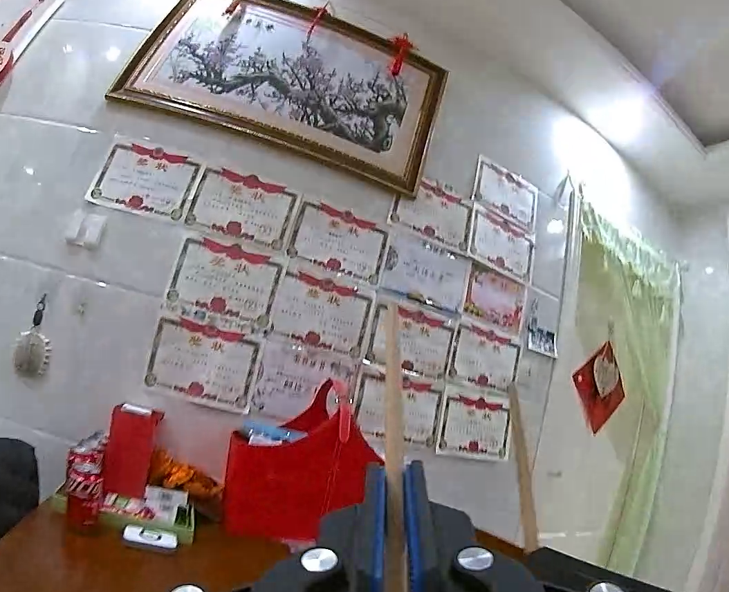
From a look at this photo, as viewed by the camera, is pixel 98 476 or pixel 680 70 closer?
pixel 98 476

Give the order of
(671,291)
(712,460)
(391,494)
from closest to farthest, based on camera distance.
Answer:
(391,494)
(712,460)
(671,291)

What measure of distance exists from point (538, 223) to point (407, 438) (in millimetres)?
928

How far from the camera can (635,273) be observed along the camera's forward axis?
1.703 meters

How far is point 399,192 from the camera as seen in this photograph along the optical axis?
1261 millimetres

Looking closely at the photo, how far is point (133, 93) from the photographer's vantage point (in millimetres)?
994

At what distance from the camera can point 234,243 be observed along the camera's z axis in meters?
1.065

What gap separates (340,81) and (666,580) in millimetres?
2584

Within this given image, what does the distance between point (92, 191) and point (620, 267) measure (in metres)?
1.978

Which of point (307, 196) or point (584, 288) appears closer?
point (307, 196)

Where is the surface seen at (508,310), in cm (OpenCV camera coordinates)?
(47.9, 3.9, 136.5)

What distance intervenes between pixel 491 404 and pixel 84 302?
1.218 m

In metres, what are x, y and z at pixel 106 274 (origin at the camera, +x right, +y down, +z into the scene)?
(-0.643, -0.078, 0.929)

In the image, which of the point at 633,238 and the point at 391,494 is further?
the point at 633,238

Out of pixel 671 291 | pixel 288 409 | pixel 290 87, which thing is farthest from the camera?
pixel 671 291

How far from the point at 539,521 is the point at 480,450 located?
1.744ft

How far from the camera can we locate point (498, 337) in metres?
1.332

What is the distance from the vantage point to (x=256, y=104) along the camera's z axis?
1134mm

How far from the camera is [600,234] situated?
5.327ft

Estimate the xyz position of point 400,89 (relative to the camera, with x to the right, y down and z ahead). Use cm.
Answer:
(10.8, -70.9, 132.9)

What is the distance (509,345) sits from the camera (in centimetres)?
134.5

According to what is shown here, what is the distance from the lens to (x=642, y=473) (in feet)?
5.439

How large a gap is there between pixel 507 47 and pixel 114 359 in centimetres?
179.7
